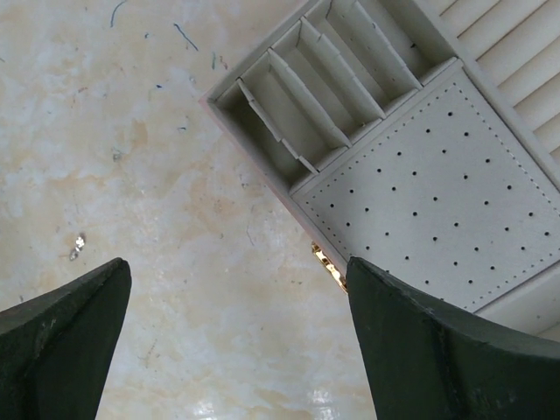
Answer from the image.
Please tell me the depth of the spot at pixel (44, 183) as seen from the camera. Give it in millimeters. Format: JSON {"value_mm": 294}
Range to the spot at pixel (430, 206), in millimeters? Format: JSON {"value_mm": 190}
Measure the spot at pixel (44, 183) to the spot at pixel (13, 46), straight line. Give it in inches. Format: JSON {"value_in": 4.2}
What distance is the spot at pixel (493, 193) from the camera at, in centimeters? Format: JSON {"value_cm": 18.6}
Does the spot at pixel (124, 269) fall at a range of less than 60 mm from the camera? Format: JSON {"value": false}
